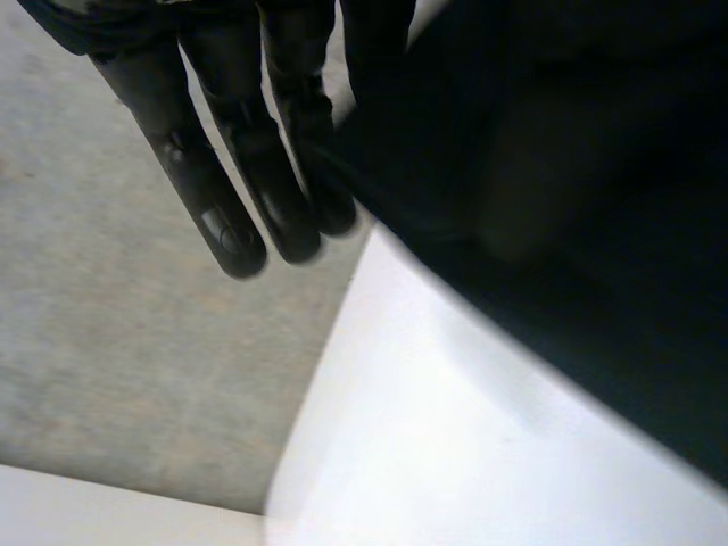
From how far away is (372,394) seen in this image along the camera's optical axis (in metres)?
0.433

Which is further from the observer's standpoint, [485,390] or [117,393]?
[117,393]

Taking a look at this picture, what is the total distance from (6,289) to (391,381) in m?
0.434

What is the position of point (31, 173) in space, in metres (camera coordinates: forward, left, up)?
(0.473, 0.357, 0.111)

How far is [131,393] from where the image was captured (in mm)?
537

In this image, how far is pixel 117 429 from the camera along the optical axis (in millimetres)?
541

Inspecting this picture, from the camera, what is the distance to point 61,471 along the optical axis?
532mm

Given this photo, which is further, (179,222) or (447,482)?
(179,222)

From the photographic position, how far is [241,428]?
22.73 inches

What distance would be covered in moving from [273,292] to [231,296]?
0.051 meters

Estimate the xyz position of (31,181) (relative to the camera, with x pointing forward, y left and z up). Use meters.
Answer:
(0.474, 0.358, 0.102)

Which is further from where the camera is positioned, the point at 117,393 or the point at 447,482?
the point at 117,393

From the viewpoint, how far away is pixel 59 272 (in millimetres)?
496

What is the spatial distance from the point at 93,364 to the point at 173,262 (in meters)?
0.153

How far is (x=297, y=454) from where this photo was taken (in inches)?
21.56

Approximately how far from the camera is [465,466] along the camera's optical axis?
0.970ft

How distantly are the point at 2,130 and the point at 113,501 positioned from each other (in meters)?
0.428
